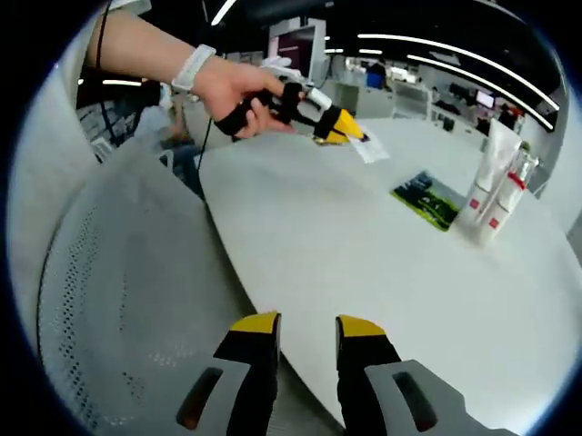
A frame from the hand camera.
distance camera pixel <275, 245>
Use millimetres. Maybe 221 millimetres.
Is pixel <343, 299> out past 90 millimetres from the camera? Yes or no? Yes
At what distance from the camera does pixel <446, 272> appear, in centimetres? Roughly 18.7 centimetres from the viewpoint.
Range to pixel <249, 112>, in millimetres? I'd estimate 201 millimetres.
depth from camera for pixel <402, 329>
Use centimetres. It's 14.8 centimetres away.
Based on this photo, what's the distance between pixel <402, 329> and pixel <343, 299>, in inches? Approximately 2.7 inches.
